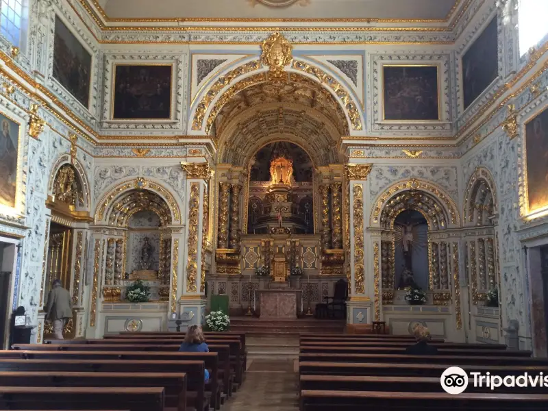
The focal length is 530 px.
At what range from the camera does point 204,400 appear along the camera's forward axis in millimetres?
8023

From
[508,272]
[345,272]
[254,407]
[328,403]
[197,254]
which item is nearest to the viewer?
[328,403]

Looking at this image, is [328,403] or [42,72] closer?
[328,403]

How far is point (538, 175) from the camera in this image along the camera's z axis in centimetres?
1245

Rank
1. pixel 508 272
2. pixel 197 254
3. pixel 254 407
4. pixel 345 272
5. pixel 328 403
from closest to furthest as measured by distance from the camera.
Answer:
pixel 328 403, pixel 254 407, pixel 508 272, pixel 197 254, pixel 345 272

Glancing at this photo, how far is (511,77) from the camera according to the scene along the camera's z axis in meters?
13.7

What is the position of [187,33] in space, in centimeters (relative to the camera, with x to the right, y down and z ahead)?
(-322, -640, 1972)

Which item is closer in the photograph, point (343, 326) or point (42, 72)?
point (42, 72)

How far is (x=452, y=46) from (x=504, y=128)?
20.4 feet

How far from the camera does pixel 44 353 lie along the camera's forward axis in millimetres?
8597

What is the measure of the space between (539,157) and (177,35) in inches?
527

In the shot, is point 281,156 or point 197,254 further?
point 281,156

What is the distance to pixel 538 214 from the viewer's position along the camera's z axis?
12271 mm

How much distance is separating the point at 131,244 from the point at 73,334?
3.98 meters

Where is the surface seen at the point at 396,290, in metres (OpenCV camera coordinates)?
(4.57, 3.18, 19.63)

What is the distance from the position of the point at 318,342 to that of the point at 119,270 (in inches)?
411

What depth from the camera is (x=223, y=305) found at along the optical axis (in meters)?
20.5

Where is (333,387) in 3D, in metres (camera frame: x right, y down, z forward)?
(0.75, 2.26, 6.55)

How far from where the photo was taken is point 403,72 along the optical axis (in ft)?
63.8

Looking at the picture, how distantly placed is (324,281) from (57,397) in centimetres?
1975

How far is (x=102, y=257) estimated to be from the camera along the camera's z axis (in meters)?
19.0

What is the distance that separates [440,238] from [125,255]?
11616 mm

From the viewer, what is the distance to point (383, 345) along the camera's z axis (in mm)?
11004
